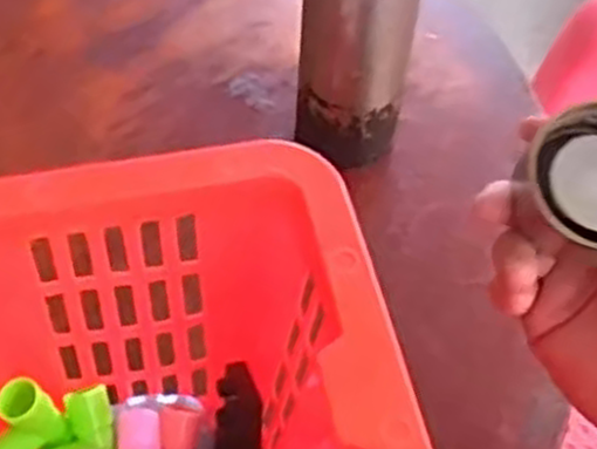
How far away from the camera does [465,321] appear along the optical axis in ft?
1.662

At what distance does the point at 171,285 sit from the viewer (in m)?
0.382

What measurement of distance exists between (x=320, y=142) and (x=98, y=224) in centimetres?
22.1

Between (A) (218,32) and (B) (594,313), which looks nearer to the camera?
(B) (594,313)

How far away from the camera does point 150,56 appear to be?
0.609m

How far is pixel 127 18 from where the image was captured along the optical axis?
2.063 feet

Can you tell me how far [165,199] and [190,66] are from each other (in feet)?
0.910

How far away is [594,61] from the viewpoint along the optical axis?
23.46 inches

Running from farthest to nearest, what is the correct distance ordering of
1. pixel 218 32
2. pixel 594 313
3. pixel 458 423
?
pixel 218 32 → pixel 458 423 → pixel 594 313

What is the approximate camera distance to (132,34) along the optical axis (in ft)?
2.032

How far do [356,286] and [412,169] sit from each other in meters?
0.258

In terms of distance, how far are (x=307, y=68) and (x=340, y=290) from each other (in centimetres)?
22.4

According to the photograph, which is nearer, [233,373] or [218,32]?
[233,373]

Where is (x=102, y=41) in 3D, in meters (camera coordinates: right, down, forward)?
(-0.134, -0.125, 0.614)

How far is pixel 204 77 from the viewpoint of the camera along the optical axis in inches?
23.71

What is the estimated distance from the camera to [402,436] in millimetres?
290

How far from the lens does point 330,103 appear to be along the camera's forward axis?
522 mm

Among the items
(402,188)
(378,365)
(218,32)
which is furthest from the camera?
(218,32)

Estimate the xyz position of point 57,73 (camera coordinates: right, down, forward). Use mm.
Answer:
(-159, -100, 593)

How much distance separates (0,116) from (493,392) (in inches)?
13.33

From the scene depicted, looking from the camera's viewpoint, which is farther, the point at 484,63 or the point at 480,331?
the point at 484,63

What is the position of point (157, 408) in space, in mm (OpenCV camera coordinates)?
(-65, 84, 419)
